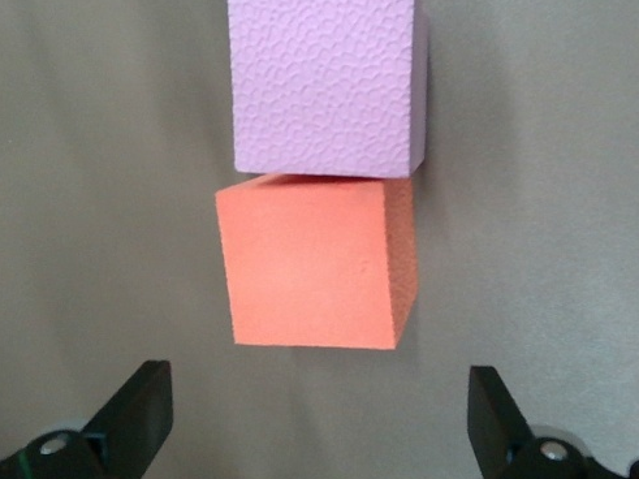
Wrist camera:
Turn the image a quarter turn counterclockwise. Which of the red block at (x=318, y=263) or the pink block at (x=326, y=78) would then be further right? the red block
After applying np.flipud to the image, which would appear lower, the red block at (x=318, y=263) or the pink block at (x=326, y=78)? the pink block
